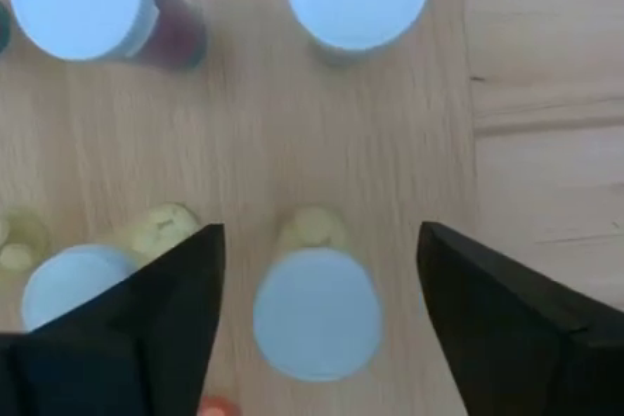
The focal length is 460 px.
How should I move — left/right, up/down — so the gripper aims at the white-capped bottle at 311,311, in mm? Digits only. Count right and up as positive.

[-4, -1]

